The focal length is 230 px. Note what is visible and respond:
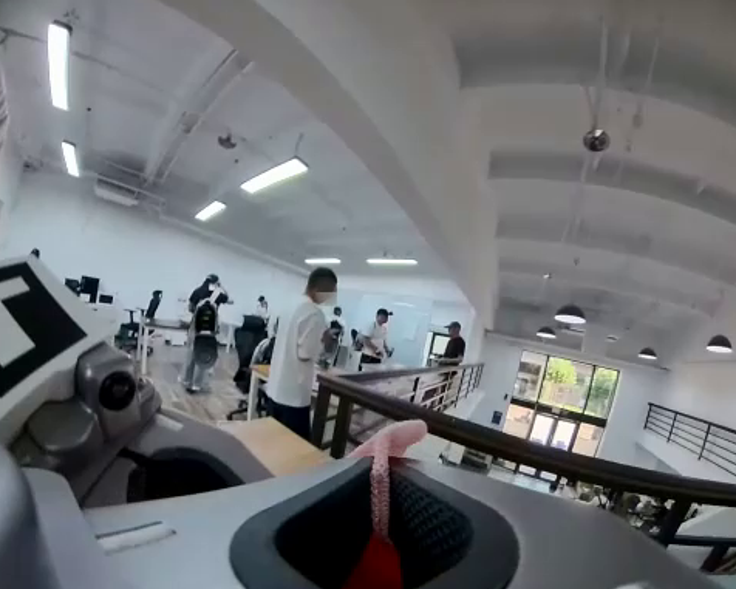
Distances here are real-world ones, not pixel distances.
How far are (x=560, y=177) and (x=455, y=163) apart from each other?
178.9 centimetres

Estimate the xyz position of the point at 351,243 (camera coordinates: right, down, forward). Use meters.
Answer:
(-0.469, -1.473, 6.773)

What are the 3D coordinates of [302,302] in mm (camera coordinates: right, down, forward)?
(-417, 43, 1463)

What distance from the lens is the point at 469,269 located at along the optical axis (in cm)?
297.0

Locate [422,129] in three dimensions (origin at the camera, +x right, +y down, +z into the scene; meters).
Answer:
(0.341, -1.100, 1.404)

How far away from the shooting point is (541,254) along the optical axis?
4.334m

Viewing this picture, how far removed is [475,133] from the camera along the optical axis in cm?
240.4

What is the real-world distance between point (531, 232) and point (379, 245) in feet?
12.425

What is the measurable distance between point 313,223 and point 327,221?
46.8cm

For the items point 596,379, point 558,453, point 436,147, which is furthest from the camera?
point 596,379

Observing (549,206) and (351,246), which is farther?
(351,246)

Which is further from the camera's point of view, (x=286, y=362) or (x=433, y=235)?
(x=433, y=235)

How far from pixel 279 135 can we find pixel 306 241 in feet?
14.360

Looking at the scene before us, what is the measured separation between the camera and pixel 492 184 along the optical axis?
3.231m

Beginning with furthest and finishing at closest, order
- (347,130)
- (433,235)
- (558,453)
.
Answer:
(433,235) > (347,130) > (558,453)

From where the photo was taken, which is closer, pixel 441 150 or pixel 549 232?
pixel 441 150

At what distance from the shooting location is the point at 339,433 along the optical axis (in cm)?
97.3

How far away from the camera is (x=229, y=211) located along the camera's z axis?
5635mm

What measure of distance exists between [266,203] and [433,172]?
4888 millimetres

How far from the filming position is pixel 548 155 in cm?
236.5

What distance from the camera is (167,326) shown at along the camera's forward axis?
2996 mm

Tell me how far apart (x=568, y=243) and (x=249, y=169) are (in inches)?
234.47

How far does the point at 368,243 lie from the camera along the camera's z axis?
21.692 ft
